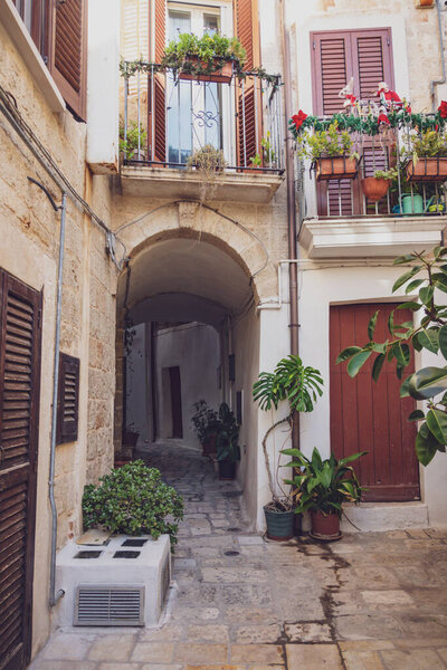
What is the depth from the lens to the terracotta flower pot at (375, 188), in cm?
533.8
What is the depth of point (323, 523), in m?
5.039
